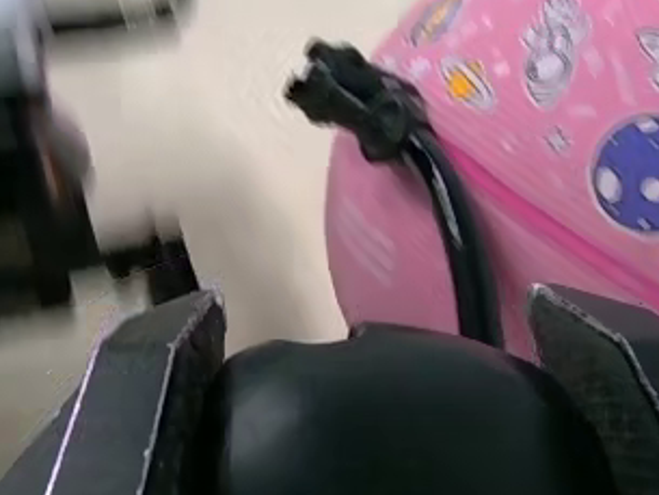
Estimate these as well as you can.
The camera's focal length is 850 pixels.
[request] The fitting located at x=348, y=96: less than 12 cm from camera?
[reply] nope
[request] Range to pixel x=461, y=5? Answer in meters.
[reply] Roughly 0.233 m from the viewpoint.
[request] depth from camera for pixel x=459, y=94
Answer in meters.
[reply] Estimated at 0.216 m.
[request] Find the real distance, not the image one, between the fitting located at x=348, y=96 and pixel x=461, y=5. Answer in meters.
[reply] Roughly 0.053 m in a straight line.
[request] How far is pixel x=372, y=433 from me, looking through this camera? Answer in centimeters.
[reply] Its depth is about 7.3 cm.
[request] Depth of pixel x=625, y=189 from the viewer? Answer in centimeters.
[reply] 19.6 cm, roughly.
